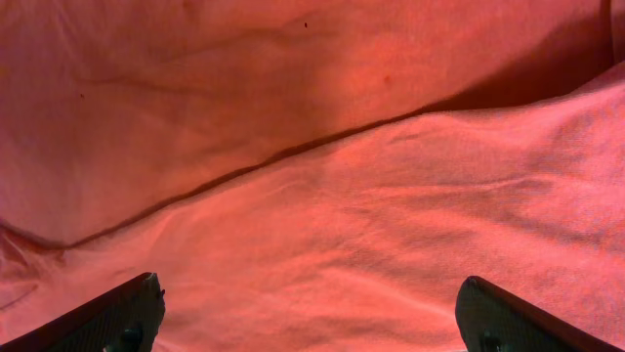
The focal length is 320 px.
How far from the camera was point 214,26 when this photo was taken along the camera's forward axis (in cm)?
19.4

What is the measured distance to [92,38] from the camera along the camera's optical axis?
0.220 m

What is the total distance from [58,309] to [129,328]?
0.944 ft

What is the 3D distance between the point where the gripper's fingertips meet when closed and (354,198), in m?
0.100

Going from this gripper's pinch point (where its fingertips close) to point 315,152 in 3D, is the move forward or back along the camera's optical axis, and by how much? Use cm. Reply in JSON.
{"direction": "forward", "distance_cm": 9.6}

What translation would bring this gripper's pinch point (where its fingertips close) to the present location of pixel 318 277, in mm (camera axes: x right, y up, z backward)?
(6, -31, -110)

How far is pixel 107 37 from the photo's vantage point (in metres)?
0.217

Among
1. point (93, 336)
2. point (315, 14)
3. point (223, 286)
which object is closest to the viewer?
point (93, 336)

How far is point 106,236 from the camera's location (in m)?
0.251

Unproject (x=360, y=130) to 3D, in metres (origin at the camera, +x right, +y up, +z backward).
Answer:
(0.029, 0.025, -0.181)

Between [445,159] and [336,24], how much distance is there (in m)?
0.095

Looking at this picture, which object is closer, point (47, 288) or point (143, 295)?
point (143, 295)

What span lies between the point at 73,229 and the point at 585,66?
0.358 m

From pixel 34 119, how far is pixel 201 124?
15.4 centimetres

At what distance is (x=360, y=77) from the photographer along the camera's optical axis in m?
0.176

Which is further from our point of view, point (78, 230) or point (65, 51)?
point (78, 230)

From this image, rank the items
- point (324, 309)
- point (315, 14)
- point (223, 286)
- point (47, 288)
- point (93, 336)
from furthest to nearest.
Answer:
point (47, 288)
point (223, 286)
point (324, 309)
point (315, 14)
point (93, 336)

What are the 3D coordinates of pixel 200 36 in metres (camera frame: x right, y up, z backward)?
(-0.068, 0.087, -0.198)

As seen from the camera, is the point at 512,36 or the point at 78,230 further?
the point at 78,230

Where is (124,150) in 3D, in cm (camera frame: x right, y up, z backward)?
(-13.6, 1.8, -23.1)

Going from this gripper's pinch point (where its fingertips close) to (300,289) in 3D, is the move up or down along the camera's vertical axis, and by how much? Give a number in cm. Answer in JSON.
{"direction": "down", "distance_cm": 4.1}

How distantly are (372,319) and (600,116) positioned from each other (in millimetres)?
159

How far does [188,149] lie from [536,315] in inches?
7.99

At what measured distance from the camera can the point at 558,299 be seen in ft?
0.552

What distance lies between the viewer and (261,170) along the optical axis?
20.3cm

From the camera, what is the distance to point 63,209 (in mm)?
259

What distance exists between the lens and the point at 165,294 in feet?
0.804
